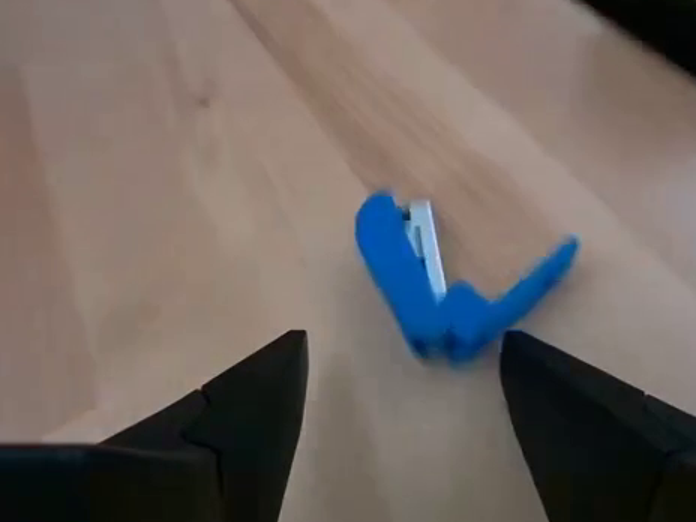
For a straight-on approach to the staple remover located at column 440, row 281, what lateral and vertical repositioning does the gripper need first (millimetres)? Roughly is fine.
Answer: 11mm right and 9mm up
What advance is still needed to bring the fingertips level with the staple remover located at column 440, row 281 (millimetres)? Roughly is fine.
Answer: 22mm
